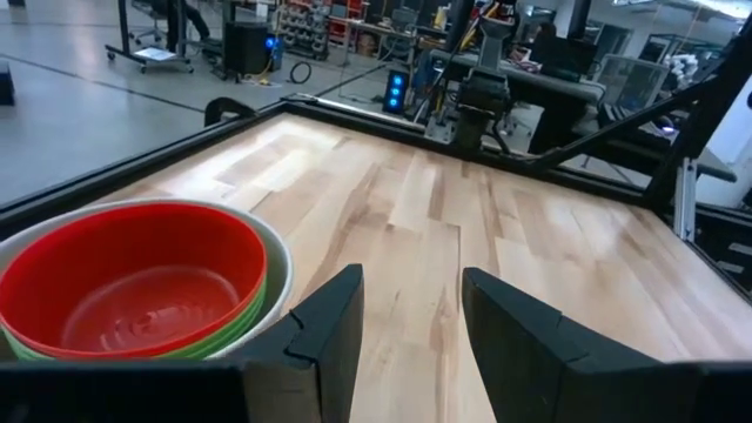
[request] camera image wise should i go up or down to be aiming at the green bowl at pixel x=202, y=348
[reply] Head down to aim at the green bowl at pixel x=202, y=348.
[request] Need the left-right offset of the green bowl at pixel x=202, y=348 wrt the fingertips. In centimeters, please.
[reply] Estimate: 9.2 cm left.
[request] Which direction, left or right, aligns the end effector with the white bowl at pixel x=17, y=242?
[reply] I'm going with left.
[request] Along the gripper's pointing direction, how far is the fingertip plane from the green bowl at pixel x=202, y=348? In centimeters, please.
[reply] 4.6 cm ahead.
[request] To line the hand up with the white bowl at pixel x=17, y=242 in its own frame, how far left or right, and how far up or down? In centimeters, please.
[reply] To center the white bowl at pixel x=17, y=242 on the tool axis, the gripper moves 20.7 cm left and 2.8 cm down.
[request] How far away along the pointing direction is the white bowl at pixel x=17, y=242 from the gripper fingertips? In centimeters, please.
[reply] Around 9.0 cm forward.
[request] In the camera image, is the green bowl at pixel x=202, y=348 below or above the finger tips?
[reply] In the camera image, the green bowl at pixel x=202, y=348 is below the finger tips.
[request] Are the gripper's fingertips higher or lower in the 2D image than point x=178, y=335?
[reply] In the 2D image, the gripper's fingertips appear higher than point x=178, y=335.
